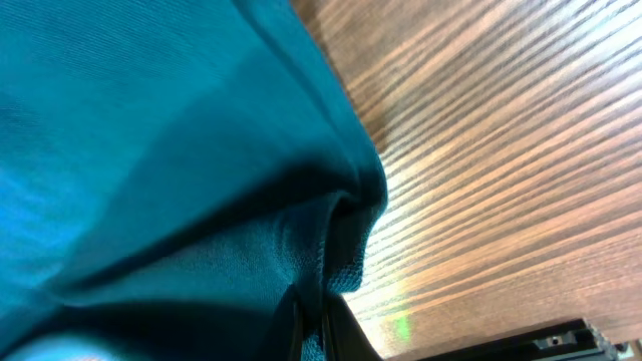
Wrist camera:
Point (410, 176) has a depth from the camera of 14.7 cm.
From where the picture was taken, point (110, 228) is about 17.8 cm away.
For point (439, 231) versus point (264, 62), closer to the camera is point (264, 62).
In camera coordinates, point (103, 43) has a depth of 11.0 cm.
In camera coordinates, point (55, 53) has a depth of 11.4 cm.
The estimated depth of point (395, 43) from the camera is 10.7 cm.
